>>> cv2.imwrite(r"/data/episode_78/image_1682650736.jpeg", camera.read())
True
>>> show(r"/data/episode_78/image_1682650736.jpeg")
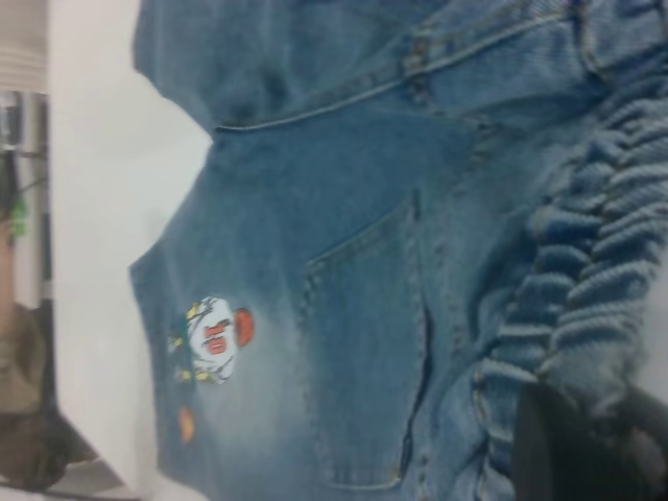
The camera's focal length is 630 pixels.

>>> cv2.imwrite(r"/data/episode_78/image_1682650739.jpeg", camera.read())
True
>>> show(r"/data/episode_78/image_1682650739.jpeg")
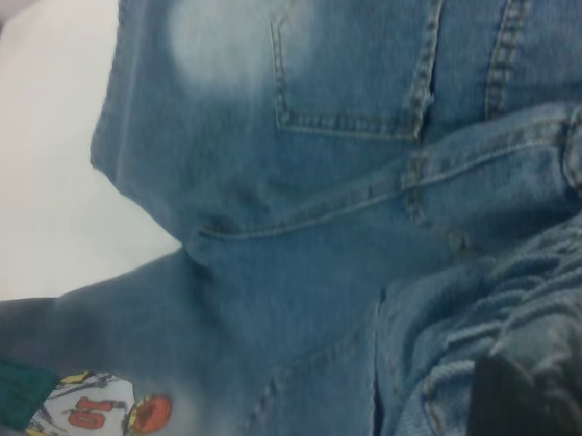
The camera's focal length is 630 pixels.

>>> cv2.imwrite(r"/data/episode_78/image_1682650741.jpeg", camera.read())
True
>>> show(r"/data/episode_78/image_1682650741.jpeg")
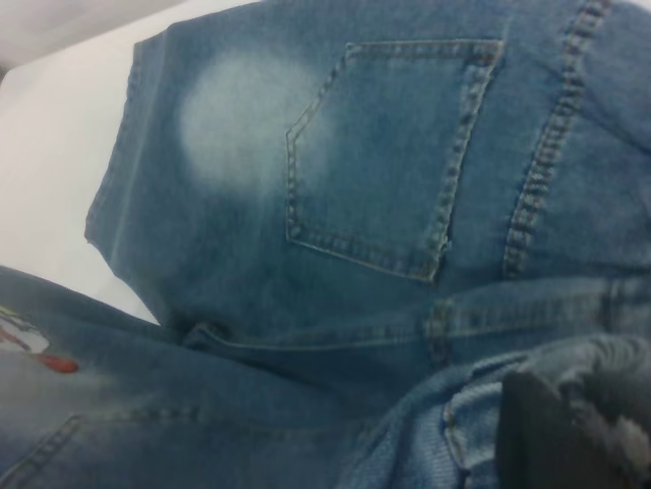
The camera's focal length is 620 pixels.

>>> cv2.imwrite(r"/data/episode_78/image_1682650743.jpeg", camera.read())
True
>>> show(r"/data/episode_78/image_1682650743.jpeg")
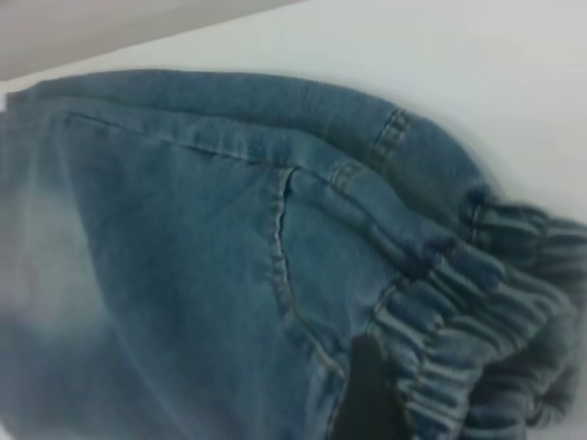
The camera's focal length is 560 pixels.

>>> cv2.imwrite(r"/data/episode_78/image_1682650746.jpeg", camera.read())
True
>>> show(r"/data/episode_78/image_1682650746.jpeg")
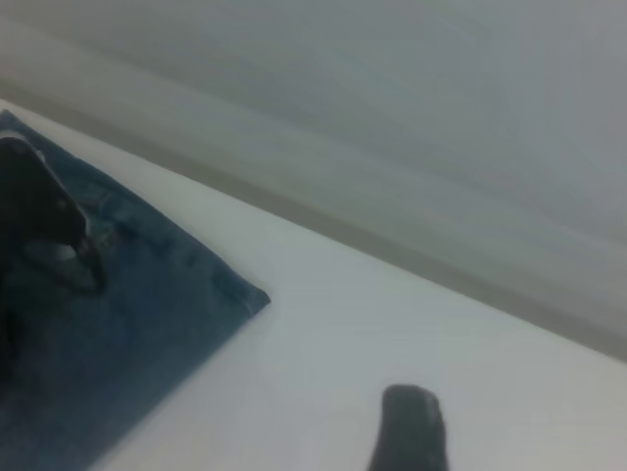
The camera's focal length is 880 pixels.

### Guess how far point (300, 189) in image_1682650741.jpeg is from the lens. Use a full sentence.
Along the camera's viewing axis, point (300, 189) in image_1682650741.jpeg is 14.4 inches out.

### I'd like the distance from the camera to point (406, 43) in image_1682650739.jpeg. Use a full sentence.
The photo places point (406, 43) in image_1682650739.jpeg at a depth of 12.5 inches.

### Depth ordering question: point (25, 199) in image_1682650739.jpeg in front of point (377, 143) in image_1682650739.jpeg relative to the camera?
Nope.

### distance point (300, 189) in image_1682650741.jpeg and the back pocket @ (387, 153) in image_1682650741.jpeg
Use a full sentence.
A straight line from point (300, 189) in image_1682650741.jpeg to the back pocket @ (387, 153) in image_1682650741.jpeg would be 2.5 inches long.

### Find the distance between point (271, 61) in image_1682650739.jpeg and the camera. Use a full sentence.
The depth at point (271, 61) in image_1682650739.jpeg is 15.5 inches.

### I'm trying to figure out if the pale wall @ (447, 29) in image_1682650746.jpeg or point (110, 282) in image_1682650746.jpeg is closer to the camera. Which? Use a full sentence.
For the pale wall @ (447, 29) in image_1682650746.jpeg versus point (110, 282) in image_1682650746.jpeg, closer to the camera is the pale wall @ (447, 29) in image_1682650746.jpeg.

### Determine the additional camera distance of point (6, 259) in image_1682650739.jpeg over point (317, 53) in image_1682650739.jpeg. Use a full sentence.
How much farther point (6, 259) in image_1682650739.jpeg is than point (317, 53) in image_1682650739.jpeg from the camera: 15.9 inches.

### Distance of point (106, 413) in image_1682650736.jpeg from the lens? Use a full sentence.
Point (106, 413) in image_1682650736.jpeg has a depth from the camera of 26.3 inches.

